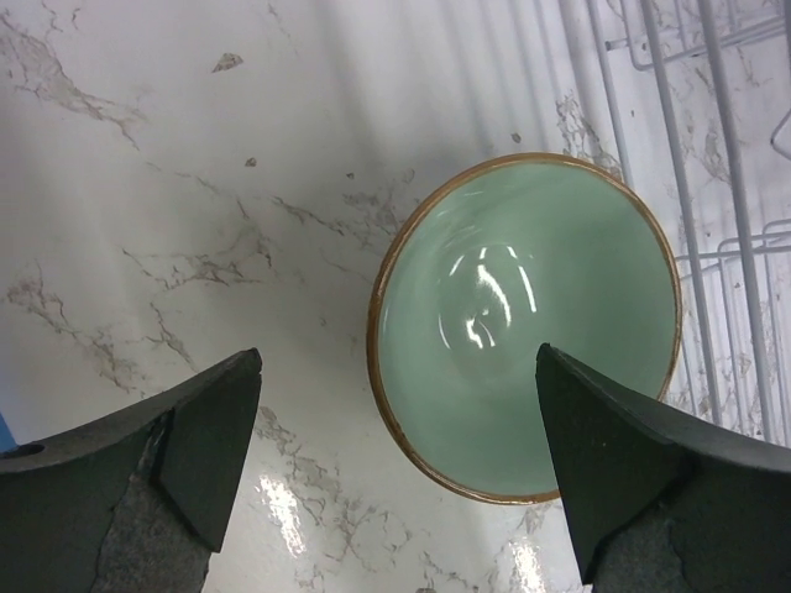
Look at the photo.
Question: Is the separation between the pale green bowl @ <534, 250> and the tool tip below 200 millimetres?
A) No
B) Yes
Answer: B) Yes

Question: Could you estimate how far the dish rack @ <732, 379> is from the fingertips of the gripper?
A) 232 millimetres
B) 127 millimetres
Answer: A) 232 millimetres

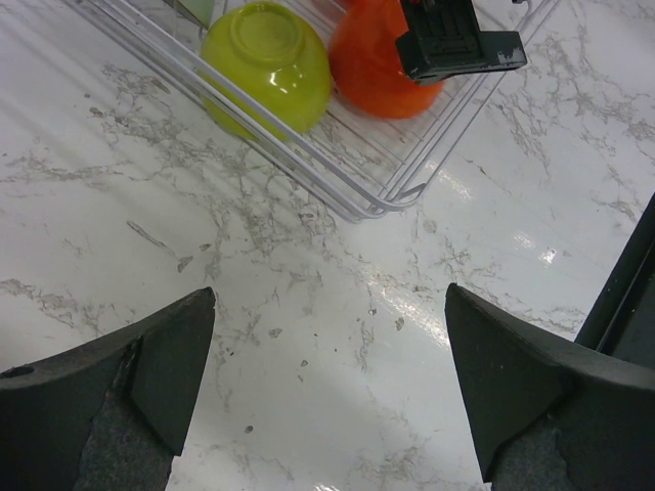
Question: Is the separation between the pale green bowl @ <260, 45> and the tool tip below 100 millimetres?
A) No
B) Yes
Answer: A) No

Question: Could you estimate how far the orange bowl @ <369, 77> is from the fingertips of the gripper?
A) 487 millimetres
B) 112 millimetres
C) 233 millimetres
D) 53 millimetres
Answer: C) 233 millimetres

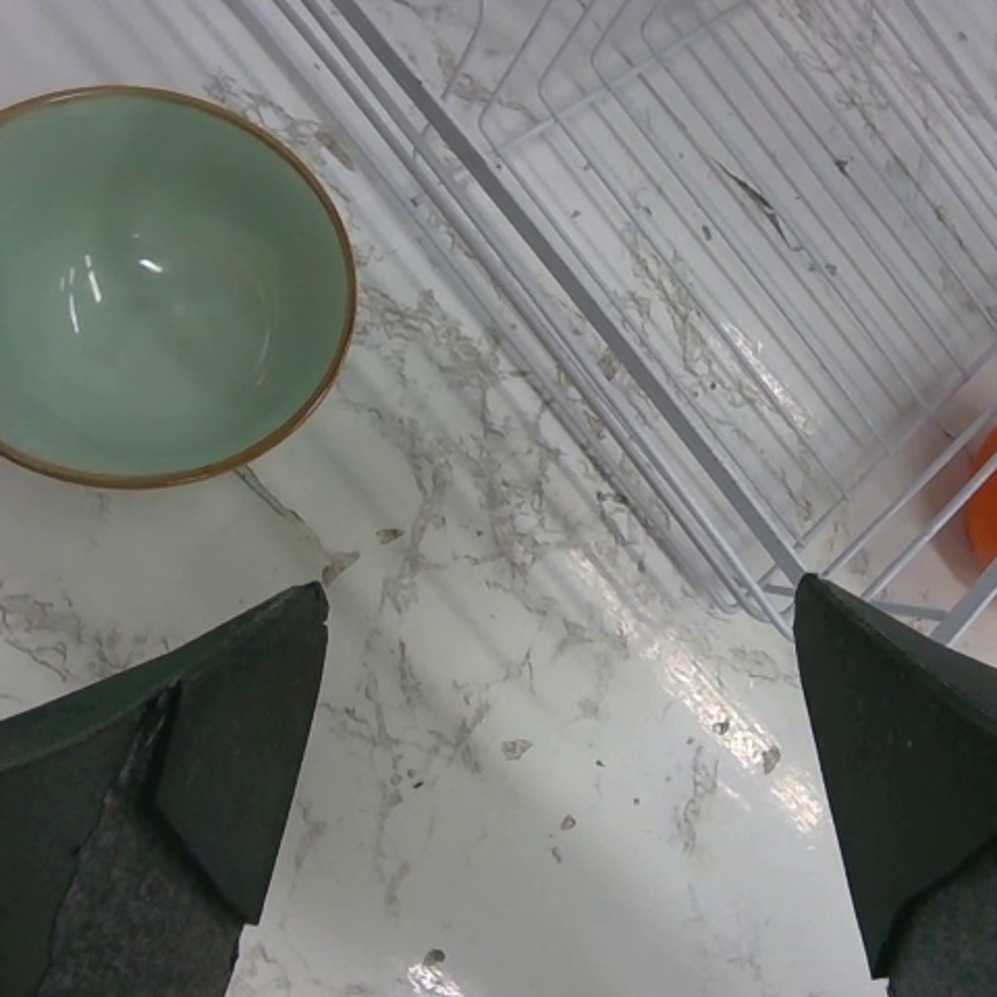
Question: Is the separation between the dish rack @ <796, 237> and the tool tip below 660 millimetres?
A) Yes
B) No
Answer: A) Yes

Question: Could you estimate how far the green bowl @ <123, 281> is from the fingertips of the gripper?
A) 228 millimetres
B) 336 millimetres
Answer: A) 228 millimetres

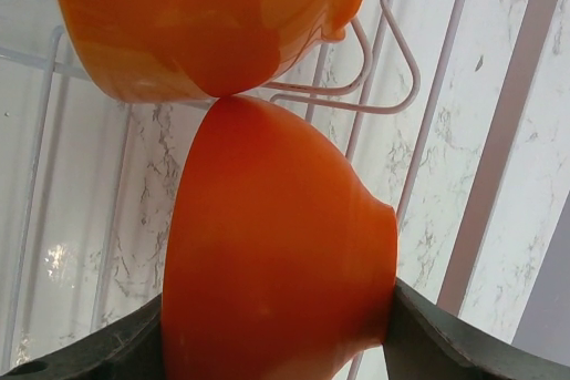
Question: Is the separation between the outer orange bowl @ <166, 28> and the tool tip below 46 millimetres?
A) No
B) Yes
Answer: A) No

